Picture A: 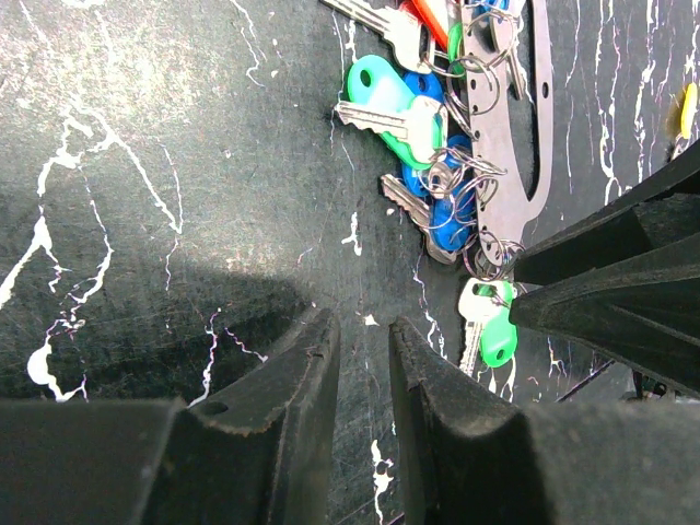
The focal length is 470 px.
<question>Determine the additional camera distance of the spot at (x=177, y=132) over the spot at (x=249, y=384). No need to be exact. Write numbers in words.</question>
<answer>Four centimetres</answer>
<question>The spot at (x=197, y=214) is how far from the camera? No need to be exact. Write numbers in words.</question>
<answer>Fourteen centimetres</answer>
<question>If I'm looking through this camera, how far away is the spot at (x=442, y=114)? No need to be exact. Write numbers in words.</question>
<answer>Eighteen centimetres</answer>
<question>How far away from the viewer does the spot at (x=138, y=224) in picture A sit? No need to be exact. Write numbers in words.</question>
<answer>Thirteen centimetres</answer>
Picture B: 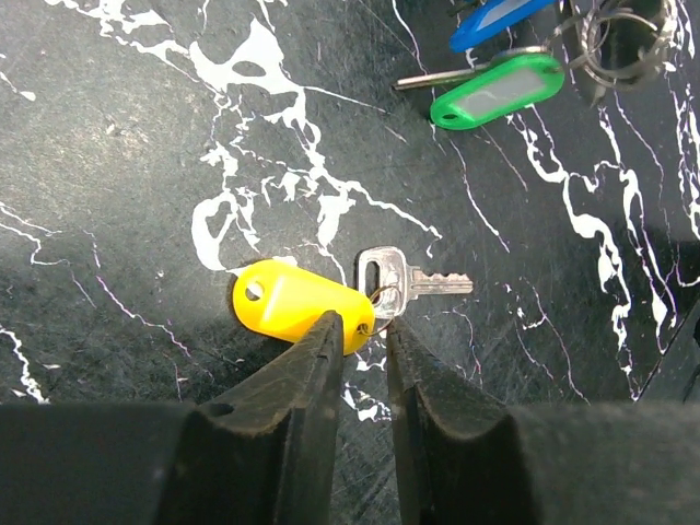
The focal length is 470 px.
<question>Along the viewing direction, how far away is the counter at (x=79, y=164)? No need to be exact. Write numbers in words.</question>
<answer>Twelve centimetres</answer>
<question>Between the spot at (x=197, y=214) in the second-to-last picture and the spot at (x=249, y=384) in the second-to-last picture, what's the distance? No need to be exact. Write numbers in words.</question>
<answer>Seven centimetres</answer>
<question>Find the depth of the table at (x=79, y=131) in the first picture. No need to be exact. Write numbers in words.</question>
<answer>Twelve centimetres</answer>
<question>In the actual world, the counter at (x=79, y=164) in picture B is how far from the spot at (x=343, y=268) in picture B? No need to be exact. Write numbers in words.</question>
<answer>Eight centimetres</answer>
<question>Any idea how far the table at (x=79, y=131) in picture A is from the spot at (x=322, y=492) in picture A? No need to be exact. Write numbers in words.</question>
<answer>Ten centimetres</answer>
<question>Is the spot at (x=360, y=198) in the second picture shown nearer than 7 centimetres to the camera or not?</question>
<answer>No</answer>
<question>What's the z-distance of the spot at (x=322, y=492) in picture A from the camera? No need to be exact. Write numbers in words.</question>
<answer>Eleven centimetres</answer>
